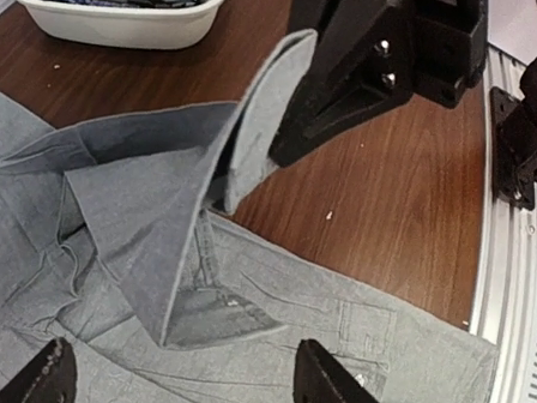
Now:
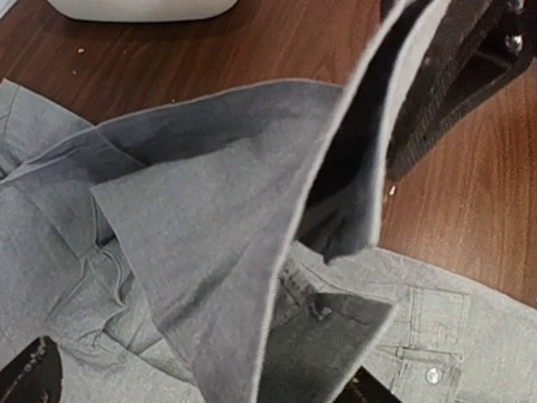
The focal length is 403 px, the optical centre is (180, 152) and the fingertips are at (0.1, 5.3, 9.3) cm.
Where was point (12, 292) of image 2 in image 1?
out of view
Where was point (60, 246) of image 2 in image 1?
[22, 240]
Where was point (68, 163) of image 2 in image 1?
[41, 162]
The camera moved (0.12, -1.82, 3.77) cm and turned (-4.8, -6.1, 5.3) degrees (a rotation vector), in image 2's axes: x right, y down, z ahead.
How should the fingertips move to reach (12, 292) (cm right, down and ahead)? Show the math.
Same point in image 1: out of view, so can't triangulate
Depth by eye: about 30.6 cm
Right of the camera: about -14.1 cm
Down from the camera: about 11.8 cm
From the fingertips = (right, down, depth) - fingertips = (-14.1, 11.8, 30.6) - (0.1, 5.3, 9.3) = (-14.2, 6.5, 21.3) cm
Between the fingers? no
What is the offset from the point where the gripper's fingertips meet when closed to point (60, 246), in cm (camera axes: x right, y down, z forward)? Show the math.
Same point in image 1: (22, 240)
Lens distortion: too large to triangulate
Depth by eye: about 32.5 cm
Right of the camera: about -10.1 cm
Down from the camera: about 8.0 cm
From the fingertips = (right, down, depth) - fingertips = (-10.1, 8.0, 32.5) - (0.1, 5.3, 9.3) = (-10.2, 2.7, 23.2) cm
Between the fingers? no
